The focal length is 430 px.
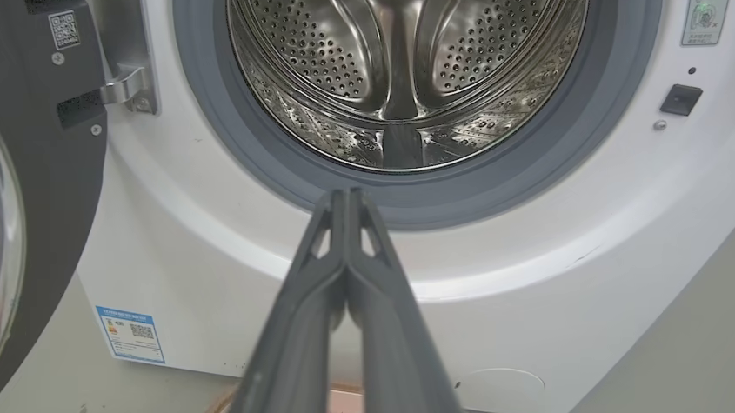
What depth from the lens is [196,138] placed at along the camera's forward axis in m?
0.368

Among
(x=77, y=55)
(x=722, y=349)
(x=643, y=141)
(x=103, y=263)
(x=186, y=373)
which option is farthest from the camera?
(x=722, y=349)

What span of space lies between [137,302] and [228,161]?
23.0 cm

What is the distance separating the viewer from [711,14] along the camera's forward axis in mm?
278

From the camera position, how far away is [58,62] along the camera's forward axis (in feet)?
0.822

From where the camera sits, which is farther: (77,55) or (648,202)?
(648,202)

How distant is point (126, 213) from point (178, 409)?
11.35 inches

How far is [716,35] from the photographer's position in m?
0.286

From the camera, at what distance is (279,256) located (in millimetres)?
448

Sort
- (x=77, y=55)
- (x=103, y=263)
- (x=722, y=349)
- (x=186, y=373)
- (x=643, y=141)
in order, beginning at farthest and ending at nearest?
(x=722, y=349) > (x=186, y=373) > (x=103, y=263) > (x=643, y=141) > (x=77, y=55)

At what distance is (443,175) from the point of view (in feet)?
1.468

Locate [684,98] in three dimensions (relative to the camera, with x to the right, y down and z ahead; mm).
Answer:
(239, -81, 317)

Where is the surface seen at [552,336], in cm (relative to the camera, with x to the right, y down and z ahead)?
(20.2, 14.2, 48.0)

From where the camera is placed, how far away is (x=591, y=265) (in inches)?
15.88

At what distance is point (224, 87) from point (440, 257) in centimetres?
26.0

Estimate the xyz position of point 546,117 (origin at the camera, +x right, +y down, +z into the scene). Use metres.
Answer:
(0.159, -0.079, 0.379)

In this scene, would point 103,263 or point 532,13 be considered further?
point 532,13

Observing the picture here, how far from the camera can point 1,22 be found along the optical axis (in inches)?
8.35

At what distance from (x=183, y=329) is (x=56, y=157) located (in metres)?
0.301

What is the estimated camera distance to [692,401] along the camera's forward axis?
2.241ft

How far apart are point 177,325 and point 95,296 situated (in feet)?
0.323

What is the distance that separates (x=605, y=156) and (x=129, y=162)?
0.409m

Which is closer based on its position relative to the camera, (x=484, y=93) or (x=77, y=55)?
(x=77, y=55)
